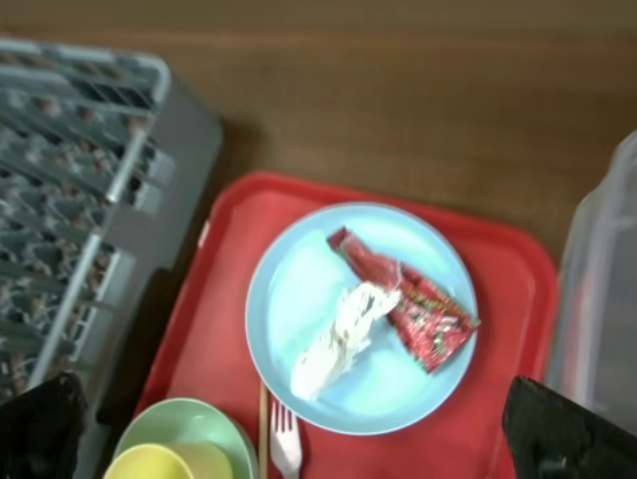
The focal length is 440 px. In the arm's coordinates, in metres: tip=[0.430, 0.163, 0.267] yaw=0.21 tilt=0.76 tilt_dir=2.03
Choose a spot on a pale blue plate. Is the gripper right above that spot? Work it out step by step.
Pale blue plate: pixel (386, 393)
Where the gripper would land: (372, 378)
Gap right in the image: about 0.010 m
Gap up in the image: about -0.011 m
Image right, in the arm's axes = (cos(yaw), sin(yaw)) = (cos(0.21), sin(0.21)) = (0.978, 0.208)
Image up, in the arm's axes = (-sin(yaw), cos(yaw)) = (-0.208, 0.978)
Move = gap right * image right + gap up * image up = 0.010 * (0.978, 0.208) + (-0.011) * (-0.208, 0.978) = (0.012, -0.009) m
Target = tip + move = (0.430, 0.163) + (0.012, -0.009) = (0.442, 0.154) m
Distance to move = sqrt(0.012^2 + (-0.009)^2) = 0.015 m
Lined up (within 0.02 m)? 0.015 < 0.02, so yes
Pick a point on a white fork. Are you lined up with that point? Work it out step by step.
White fork: pixel (285, 423)
Where the gripper would land: (372, 378)
Gap right in the image: about -0.071 m
Gap up in the image: about -0.036 m
Image right, in the arm's axes = (cos(yaw), sin(yaw)) = (cos(0.21), sin(0.21)) = (0.978, 0.208)
Image up, in the arm's axes = (-sin(yaw), cos(yaw)) = (-0.208, 0.978)
Move = gap right * image right + gap up * image up = -0.071 * (0.978, 0.208) + (-0.036) * (-0.208, 0.978) = (-0.062, -0.050) m
Target = tip + move = (0.430, 0.163) + (-0.062, -0.050) = (0.368, 0.113) m
Distance to move = sqrt((-0.062)^2 + (-0.050)^2) = 0.080 m
Lined up (within 0.02 m)? 0.080 >= 0.02, so no
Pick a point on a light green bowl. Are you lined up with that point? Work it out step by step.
Light green bowl: pixel (180, 420)
Where the gripper would land: (372, 378)
Gap right in the image: about -0.158 m
Gap up in the image: about -0.035 m
Image right, in the arm's axes = (cos(yaw), sin(yaw)) = (cos(0.21), sin(0.21)) = (0.978, 0.208)
Image up, in the arm's axes = (-sin(yaw), cos(yaw)) = (-0.208, 0.978)
Move = gap right * image right + gap up * image up = -0.158 * (0.978, 0.208) + (-0.035) * (-0.208, 0.978) = (-0.147, -0.067) m
Target = tip + move = (0.430, 0.163) + (-0.147, -0.067) = (0.283, 0.096) m
Distance to move = sqrt((-0.147)^2 + (-0.067)^2) = 0.162 m
Lined up (within 0.02 m)? 0.162 >= 0.02, so no
